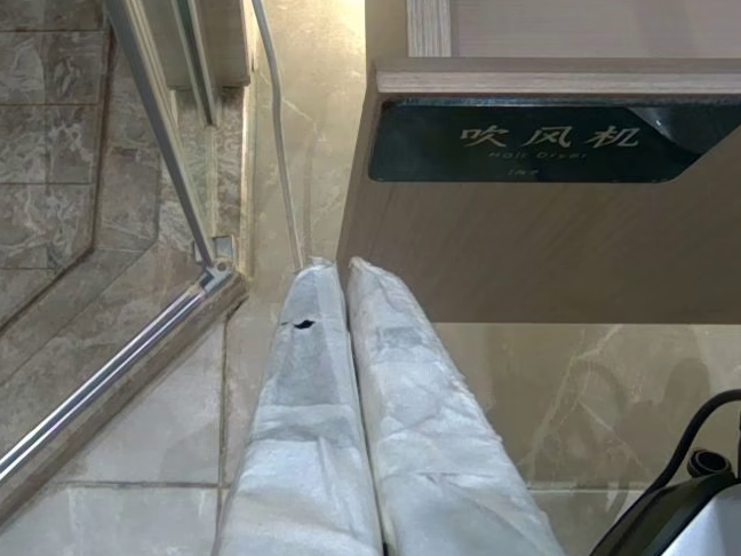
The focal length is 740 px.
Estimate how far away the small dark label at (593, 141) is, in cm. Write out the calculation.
Physical size ≈ 9.7 cm
Endpoints: (374, 141), (720, 141)
Size in pixels = 720 - 374 = 346 px
Depth = focal length × physical size / size in pixels = 740 × 9.7 / 346 = 20.7 cm
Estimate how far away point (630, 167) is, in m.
0.22
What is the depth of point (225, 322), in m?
0.61
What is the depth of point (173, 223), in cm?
59.9
